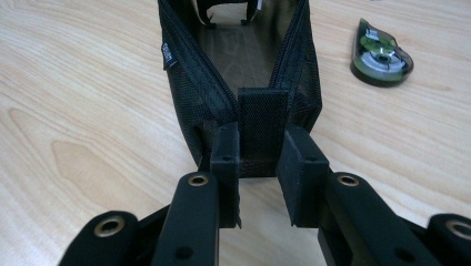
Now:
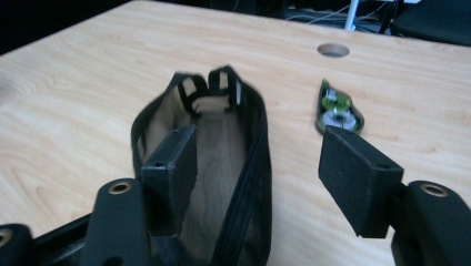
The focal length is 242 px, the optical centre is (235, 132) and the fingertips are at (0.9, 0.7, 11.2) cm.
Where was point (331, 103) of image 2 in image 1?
[372, 43]
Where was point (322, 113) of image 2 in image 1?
[361, 53]
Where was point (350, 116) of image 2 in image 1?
[396, 59]
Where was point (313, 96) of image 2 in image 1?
[348, 37]
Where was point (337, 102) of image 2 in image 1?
[379, 42]
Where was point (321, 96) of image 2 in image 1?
[359, 36]
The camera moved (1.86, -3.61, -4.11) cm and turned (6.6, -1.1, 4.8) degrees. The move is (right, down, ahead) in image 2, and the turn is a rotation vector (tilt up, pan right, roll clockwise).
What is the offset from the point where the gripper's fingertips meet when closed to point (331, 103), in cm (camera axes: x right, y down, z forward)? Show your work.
Match in image 1: (372, 43)
Lens distortion: small
Corrected for the turn = (372, 43) rotated by (-6.6, 1.1, -4.8) degrees = (366, 62)
Shift in y = 62 - 103 = -41 px
Pixels from centre = 62 - 132 = -70 px
Depth = (focal length * move down - pixels from centre * move ahead) / shift = (242 * (-3.61) - (-70) * (-4.11)) / (-41) = (-873.62 - 287.7) / (-41) = -1161.32 / (-41) = 28.3 cm
Right of the camera = (x - centre x) * depth / focal length = (331 - 235) * 28.3 / 242 = 11.2 cm
Down from the camera = (y - centre y) * depth / focal length = (103 - 132) * 28.3 / 242 = -3.4 cm
Offset = (right, down, depth) - fingertips = (11.2, -3.4, 28.3) - (0.9, 0.7, 11.2) = (10.3, -4.1, 17.1) cm
Between the fingers? no
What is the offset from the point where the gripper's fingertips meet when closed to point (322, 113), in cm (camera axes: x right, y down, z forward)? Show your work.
Match in image 1: (361, 53)
Lens distortion: small
Corrected for the turn = (361, 53) rotated by (-6.6, 1.1, -4.8) degrees = (357, 72)
Shift in y = 72 - 113 = -41 px
Pixels from centre = 72 - 132 = -60 px
Depth = (focal length * move down - pixels from centre * move ahead) / shift = (242 * (-3.61) - (-60) * (-4.11)) / (-41) = (-873.62 - 246.6) / (-41) = -1120.22 / (-41) = 27.3 cm
Right of the camera = (x - centre x) * depth / focal length = (322 - 235) * 27.3 / 242 = 9.8 cm
Down from the camera = (y - centre y) * depth / focal length = (113 - 132) * 27.3 / 242 = -2.1 cm
Offset = (right, down, depth) - fingertips = (9.8, -2.1, 27.3) - (0.9, 0.7, 11.2) = (8.9, -2.8, 16.1) cm
Between the fingers? no
